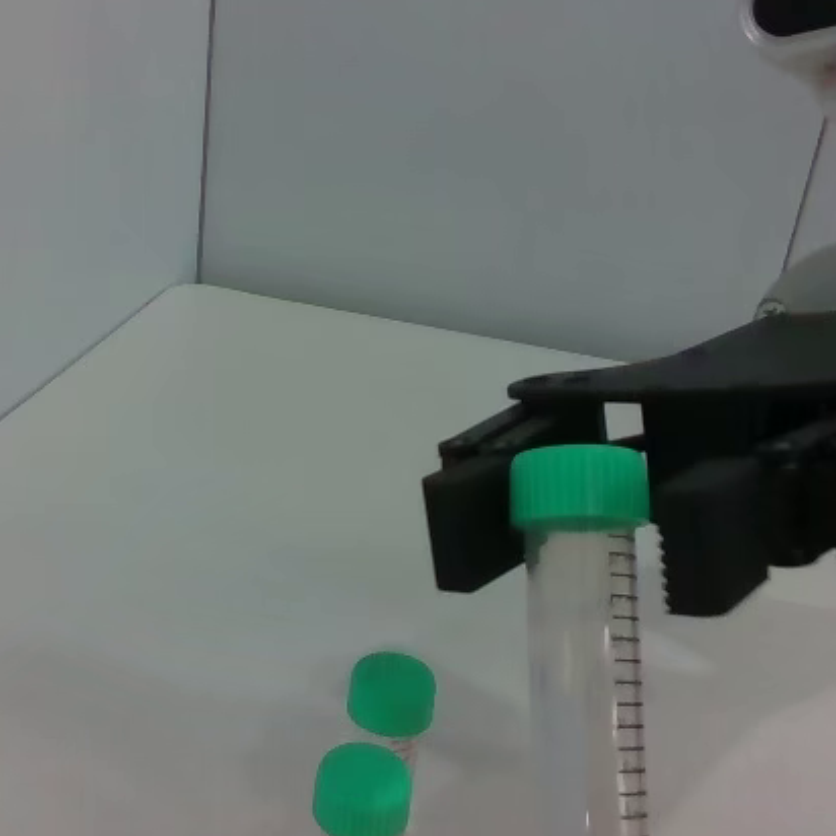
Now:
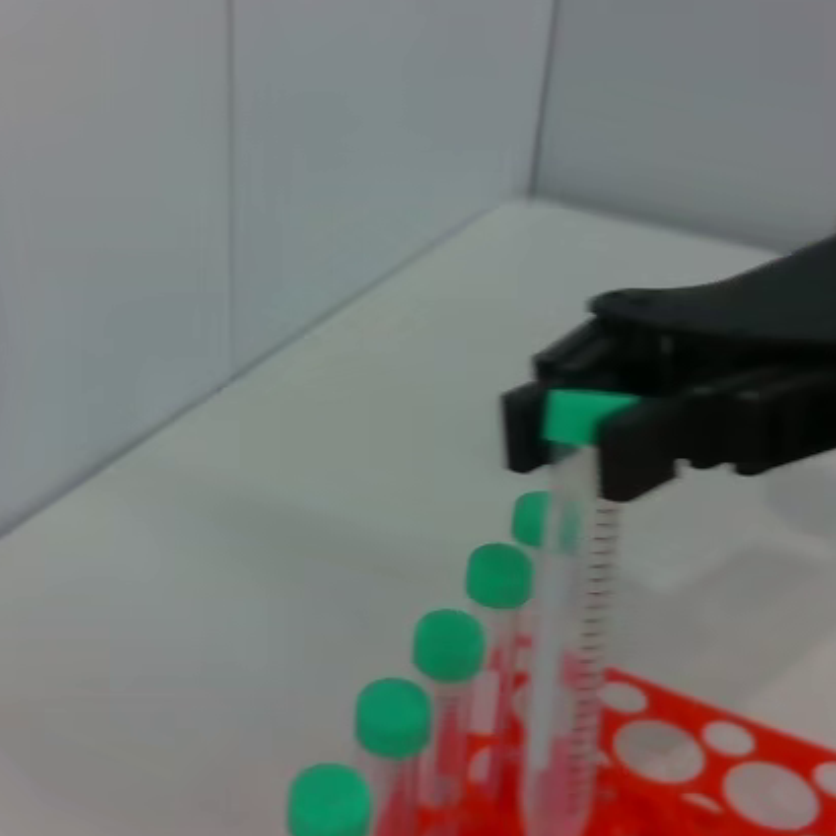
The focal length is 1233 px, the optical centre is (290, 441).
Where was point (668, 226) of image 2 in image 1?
[347, 309]
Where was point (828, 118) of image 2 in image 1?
[503, 192]
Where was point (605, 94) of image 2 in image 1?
[271, 169]
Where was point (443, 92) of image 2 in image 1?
[104, 161]
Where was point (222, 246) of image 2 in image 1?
out of view
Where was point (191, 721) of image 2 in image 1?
out of view
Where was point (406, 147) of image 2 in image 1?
[68, 223]
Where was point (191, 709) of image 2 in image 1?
out of view
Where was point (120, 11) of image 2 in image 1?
out of view
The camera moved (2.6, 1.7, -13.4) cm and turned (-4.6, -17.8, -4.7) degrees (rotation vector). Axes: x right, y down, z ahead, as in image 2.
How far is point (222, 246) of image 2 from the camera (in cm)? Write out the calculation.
Same point in image 1: out of view, so can't triangulate
Depth by eye ≈ 66.4 cm
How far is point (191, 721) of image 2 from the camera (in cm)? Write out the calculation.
Same point in image 1: out of view, so can't triangulate
Depth by eye ≈ 49.1 cm
